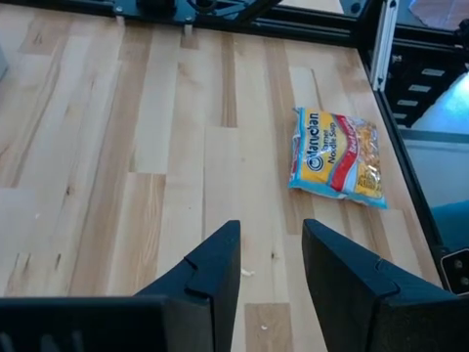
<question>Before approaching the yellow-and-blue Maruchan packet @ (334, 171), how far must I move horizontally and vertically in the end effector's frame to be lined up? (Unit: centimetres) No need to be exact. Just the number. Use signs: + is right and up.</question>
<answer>10, -6</answer>
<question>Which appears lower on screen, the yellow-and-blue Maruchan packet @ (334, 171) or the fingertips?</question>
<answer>the fingertips</answer>
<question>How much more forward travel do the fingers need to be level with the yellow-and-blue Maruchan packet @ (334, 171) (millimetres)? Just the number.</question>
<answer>260</answer>
